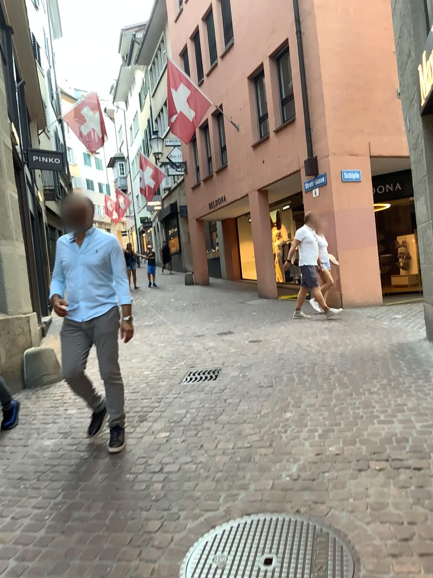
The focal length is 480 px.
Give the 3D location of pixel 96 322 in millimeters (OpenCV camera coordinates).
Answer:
(-845, 286, 3426)

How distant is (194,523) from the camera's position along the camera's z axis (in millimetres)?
2305

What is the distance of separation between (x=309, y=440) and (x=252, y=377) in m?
1.62

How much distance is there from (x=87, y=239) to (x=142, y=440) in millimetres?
1493

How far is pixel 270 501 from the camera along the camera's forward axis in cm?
242

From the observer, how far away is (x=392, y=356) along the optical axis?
480 cm

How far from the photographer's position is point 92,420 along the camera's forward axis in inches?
144

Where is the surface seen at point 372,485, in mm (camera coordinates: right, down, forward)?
(795, 1028, 2439)

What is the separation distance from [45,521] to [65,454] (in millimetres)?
838

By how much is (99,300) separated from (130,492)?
52.1 inches

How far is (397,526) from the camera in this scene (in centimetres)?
209

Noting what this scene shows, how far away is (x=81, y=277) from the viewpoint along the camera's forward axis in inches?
134

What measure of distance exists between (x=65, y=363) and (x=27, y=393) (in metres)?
1.55

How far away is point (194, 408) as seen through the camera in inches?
156

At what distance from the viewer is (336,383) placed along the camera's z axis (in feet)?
13.6

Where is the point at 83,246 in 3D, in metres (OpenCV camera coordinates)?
(-0.95, -0.26, 3.46)

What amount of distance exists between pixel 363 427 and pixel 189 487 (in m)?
1.23

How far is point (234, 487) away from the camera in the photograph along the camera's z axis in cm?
260
